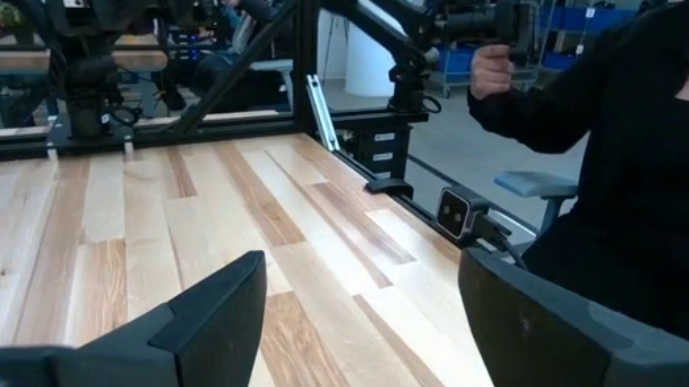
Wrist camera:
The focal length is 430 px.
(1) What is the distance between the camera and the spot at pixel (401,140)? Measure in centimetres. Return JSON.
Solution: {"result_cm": 91.6}
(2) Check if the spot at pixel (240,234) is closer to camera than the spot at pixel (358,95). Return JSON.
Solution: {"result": true}
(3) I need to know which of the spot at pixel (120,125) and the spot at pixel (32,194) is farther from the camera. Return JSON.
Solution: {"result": "spot at pixel (120,125)"}
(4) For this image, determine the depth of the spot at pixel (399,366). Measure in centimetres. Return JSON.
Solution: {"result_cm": 30.9}
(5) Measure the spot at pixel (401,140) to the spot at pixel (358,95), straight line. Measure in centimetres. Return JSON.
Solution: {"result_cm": 283.6}
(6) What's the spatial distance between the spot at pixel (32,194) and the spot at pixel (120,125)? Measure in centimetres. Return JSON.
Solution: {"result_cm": 20.7}
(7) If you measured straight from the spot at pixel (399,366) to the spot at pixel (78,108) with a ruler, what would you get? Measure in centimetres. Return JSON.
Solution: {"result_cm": 60.6}
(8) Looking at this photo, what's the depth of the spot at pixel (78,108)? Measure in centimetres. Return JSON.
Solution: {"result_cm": 63.1}
